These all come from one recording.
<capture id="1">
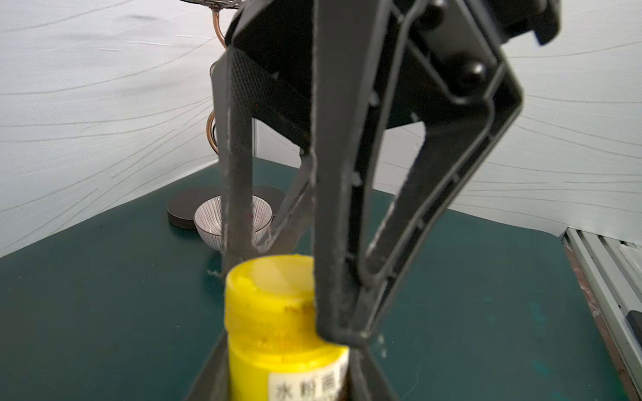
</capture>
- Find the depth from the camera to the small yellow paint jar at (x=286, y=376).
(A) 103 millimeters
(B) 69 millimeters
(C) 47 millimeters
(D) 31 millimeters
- (B) 69 millimeters
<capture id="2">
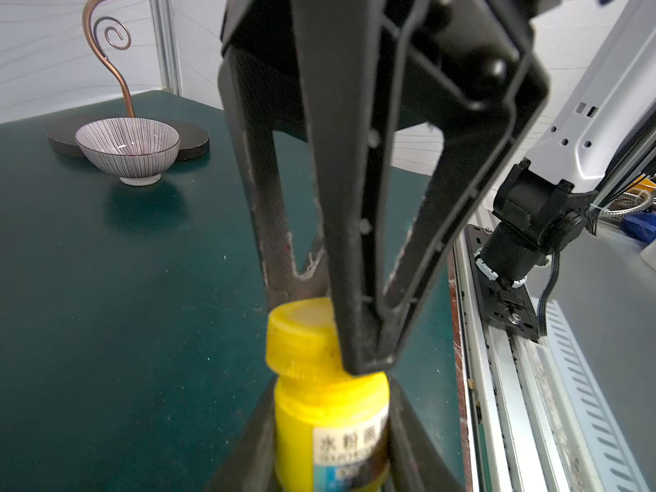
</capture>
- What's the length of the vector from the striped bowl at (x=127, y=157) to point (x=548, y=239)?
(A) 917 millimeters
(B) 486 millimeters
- (B) 486 millimeters
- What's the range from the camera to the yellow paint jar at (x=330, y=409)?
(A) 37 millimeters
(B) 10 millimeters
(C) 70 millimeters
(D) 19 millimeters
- (C) 70 millimeters
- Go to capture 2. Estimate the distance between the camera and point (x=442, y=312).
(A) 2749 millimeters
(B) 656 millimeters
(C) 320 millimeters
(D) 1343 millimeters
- (C) 320 millimeters
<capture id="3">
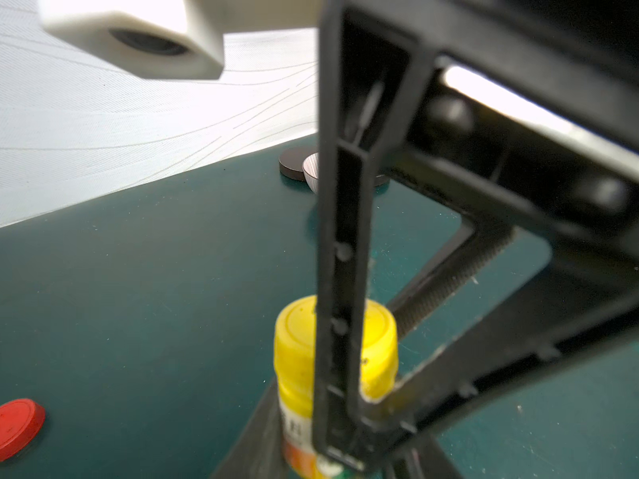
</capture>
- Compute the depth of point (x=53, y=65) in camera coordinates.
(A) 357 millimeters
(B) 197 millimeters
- (A) 357 millimeters
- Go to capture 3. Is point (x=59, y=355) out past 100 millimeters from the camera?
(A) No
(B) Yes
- (B) Yes
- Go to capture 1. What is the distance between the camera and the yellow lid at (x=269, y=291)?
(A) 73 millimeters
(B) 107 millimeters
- (A) 73 millimeters
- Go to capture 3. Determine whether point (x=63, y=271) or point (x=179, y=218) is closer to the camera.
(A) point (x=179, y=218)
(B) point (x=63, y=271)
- (B) point (x=63, y=271)
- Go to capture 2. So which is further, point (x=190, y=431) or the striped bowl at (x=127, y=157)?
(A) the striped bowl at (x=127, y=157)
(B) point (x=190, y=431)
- (A) the striped bowl at (x=127, y=157)
